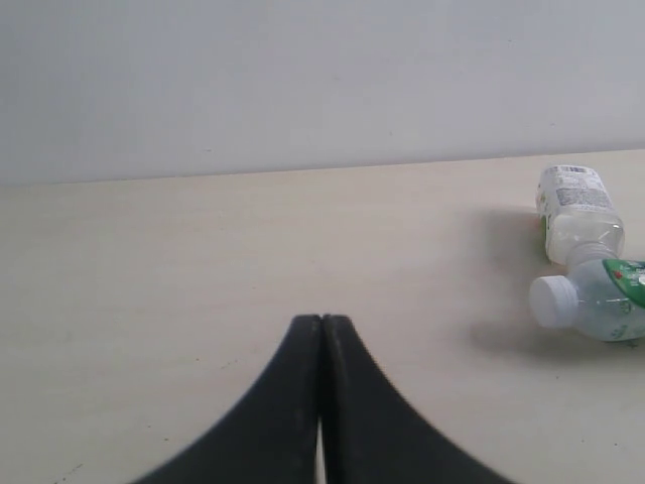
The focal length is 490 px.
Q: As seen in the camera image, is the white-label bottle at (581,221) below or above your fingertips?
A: above
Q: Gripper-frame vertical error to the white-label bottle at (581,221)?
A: down by 93 millimetres
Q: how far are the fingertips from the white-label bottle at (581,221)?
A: 423 millimetres
